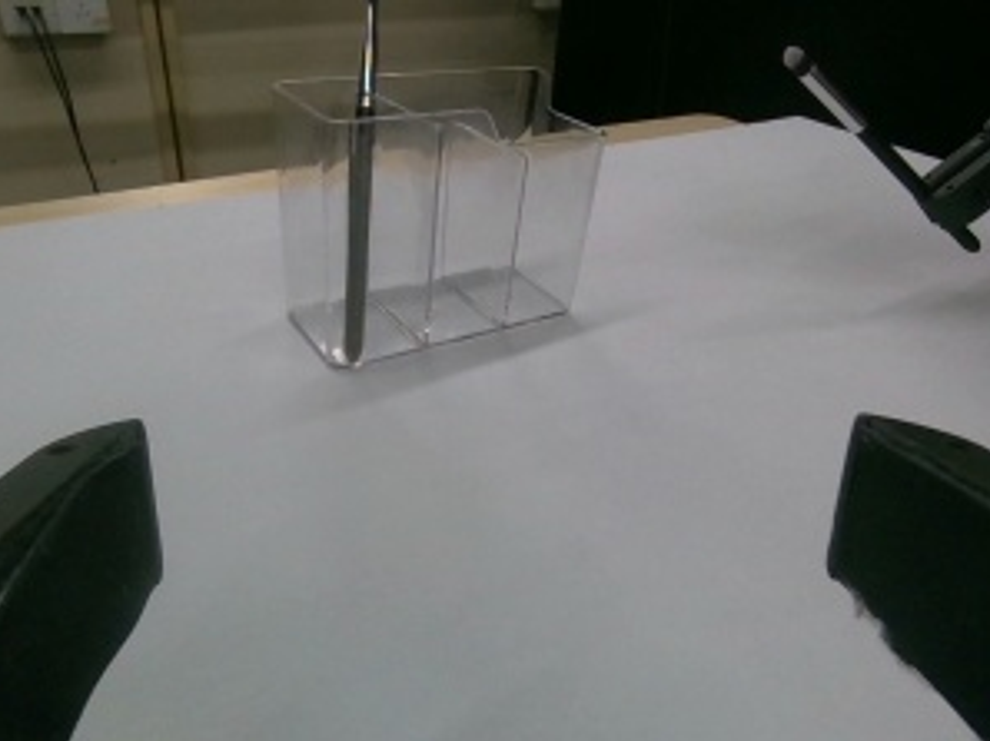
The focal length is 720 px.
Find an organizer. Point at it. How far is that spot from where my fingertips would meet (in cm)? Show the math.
Where the fingertips would meet: pixel (488, 440), depth ≈ 11.2 cm
Organizer: pixel (483, 181), depth ≈ 27.9 cm
Ahead = object depth − fingertip depth = 27.9 − 11.2 = 16.7 cm
Right of the fingertips ≈ 1.4 cm
Down from the fingertips ≈ -9.1 cm
Distance = √(ahead² + right² + down²) = √(16.7² + 1.4² + (-9.1)²) = 19.1 cm
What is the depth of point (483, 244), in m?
0.296
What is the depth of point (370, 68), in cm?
28.9
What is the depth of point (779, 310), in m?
0.363
